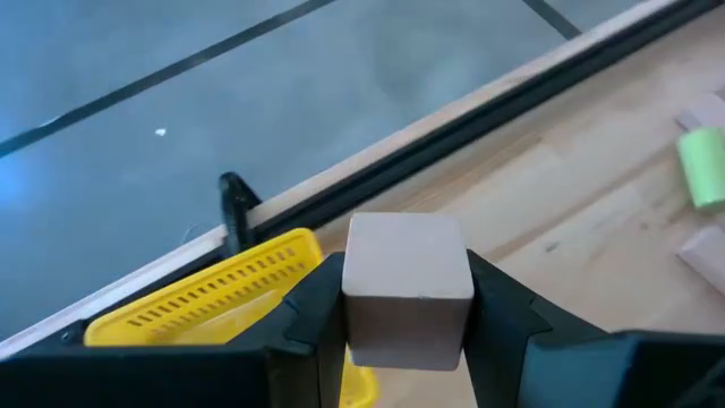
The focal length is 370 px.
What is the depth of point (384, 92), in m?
1.302
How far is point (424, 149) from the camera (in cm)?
30.2
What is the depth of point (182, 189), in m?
1.207
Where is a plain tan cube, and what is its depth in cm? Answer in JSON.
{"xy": [404, 288], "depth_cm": 8.0}
